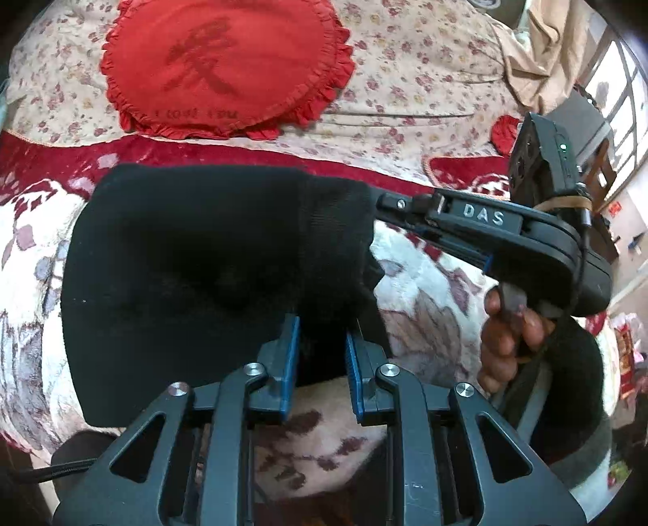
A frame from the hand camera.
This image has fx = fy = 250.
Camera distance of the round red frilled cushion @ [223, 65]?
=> Around 24.3 cm.
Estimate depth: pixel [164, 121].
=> Around 28.1 cm.
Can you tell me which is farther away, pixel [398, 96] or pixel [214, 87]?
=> Pixel [398, 96].
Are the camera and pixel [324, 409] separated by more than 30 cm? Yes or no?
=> No.
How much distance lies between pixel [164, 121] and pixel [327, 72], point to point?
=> Around 27.2 cm.
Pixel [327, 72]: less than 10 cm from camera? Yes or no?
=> No.
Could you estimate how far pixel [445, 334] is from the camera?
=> Around 21.4 cm.
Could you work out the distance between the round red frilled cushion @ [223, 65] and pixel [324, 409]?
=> Around 41.4 cm.
